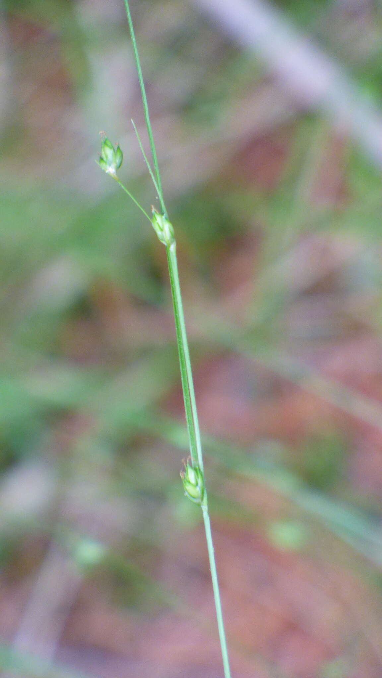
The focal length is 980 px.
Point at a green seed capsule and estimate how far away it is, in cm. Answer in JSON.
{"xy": [193, 483], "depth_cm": 12.6}
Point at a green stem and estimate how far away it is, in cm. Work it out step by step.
Pixel: (182, 353)
Edge pixels: (170, 245), (200, 469)
Apparent span = √((200 − 170)² + (469 − 245)²) = 226 px
True span ≈ 2.8 cm
Depth = focal length × true span ÷ apparent span = 980 × 2.8 ÷ 226 = 12.1 cm
